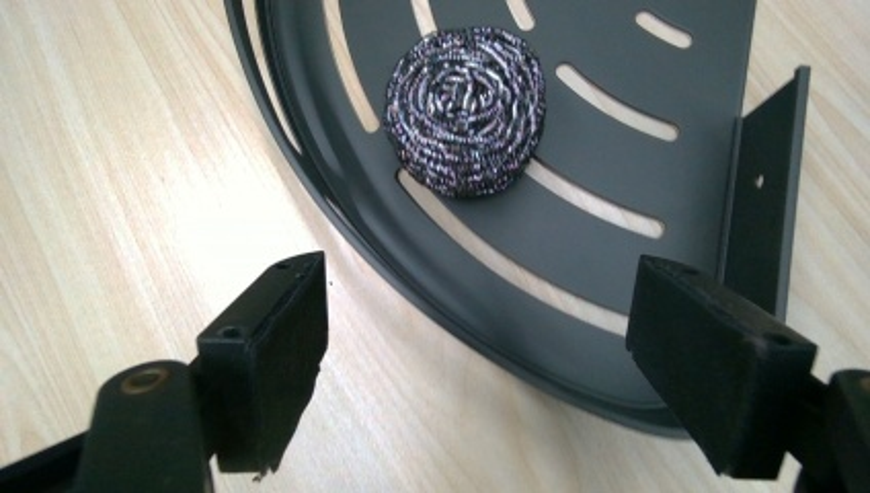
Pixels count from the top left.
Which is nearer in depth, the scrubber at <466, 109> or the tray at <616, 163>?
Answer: The scrubber
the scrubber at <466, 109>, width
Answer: 5.5 centimeters
